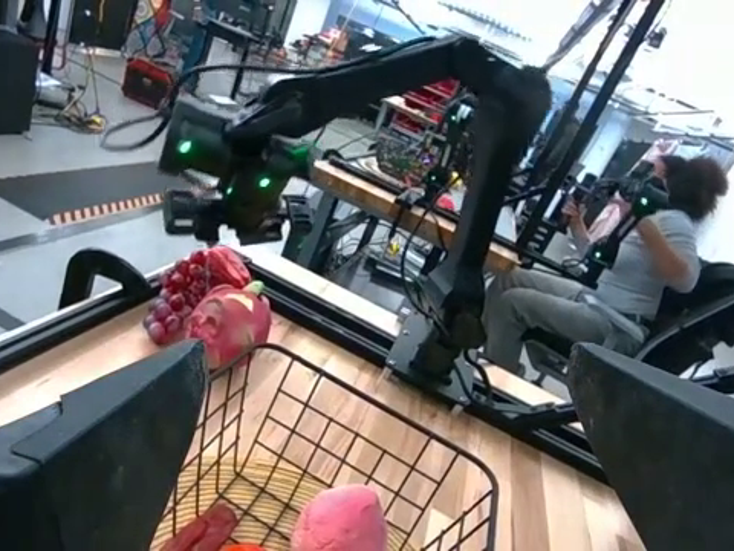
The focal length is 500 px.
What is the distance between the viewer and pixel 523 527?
52.8 cm

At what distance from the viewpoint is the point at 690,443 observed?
0.075 meters

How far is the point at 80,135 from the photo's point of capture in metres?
3.247

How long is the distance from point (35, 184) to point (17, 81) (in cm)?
73.9

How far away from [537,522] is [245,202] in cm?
47.1

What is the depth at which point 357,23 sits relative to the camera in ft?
15.277

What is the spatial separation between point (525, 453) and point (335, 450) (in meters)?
0.279

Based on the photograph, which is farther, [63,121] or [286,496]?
[63,121]

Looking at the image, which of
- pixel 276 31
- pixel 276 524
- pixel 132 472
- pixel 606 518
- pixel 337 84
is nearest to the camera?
pixel 132 472

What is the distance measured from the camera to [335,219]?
2.139 m

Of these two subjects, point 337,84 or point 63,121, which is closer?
point 337,84

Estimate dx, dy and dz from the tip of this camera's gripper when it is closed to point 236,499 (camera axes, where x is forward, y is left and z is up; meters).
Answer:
(0.302, 0.118, -0.170)

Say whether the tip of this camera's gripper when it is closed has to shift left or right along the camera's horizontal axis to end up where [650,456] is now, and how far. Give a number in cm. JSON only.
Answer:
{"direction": "right", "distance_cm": 4.0}

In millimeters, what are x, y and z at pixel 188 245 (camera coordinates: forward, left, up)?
(2532, 924, 154)

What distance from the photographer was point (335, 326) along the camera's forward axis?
71.0cm

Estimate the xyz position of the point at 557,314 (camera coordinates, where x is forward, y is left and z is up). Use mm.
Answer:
(1615, -615, -126)

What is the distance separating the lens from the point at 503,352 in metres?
1.694

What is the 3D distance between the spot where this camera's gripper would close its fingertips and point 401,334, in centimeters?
64.1

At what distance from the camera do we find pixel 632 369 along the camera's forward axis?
0.293 feet

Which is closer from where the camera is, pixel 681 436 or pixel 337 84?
pixel 681 436

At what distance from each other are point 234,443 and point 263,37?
5097 millimetres

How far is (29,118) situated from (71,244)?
132.6 cm

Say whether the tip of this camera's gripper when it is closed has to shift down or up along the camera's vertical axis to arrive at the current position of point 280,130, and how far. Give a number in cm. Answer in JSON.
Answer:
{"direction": "up", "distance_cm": 16.6}

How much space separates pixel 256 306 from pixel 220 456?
16.1 centimetres

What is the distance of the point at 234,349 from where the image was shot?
0.509 meters

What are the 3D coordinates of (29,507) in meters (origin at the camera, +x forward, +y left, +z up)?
(0.054, 0.038, -0.026)

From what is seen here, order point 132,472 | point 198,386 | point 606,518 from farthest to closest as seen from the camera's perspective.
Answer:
point 606,518 > point 198,386 > point 132,472
